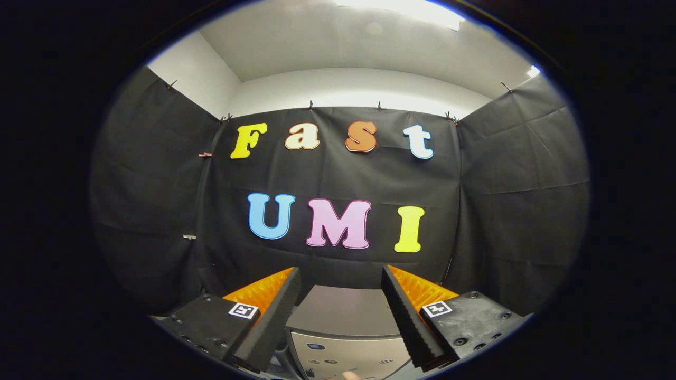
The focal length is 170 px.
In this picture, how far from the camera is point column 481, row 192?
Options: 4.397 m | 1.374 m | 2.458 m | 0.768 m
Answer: 0.768 m
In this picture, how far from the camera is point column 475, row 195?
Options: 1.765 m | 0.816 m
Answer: 0.816 m
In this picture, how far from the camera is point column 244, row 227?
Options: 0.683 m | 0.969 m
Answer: 0.969 m
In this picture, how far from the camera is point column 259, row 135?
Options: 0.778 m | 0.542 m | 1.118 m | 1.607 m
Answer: 1.118 m
